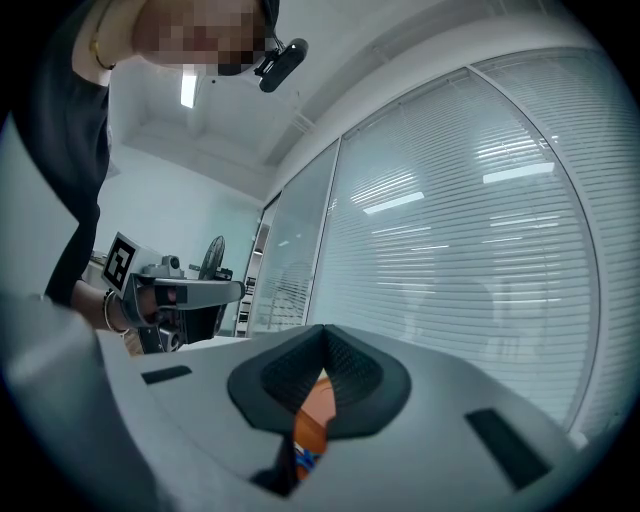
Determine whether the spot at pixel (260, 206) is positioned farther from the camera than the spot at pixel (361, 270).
yes

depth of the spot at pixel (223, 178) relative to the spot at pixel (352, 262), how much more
1.50 m

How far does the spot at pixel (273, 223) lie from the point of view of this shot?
1.74 m

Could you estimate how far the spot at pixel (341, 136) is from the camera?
1.06 m

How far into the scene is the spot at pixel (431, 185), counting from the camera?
0.46 m

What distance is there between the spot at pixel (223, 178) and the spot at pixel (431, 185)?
2.94 m

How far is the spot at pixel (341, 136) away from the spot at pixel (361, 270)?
1.13 m

